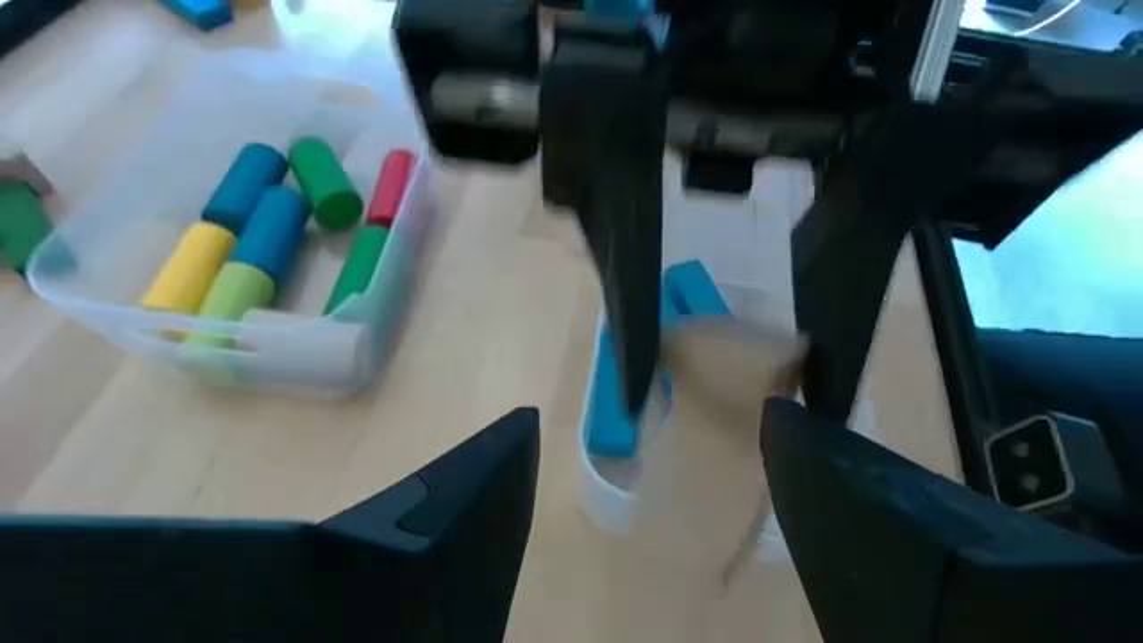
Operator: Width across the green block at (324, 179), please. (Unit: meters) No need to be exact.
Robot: about 0.03 m
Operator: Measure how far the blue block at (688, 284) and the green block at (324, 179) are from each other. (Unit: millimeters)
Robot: about 236 mm
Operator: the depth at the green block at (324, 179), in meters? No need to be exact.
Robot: about 0.36 m
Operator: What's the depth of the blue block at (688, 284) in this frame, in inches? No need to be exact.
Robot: about 14 in
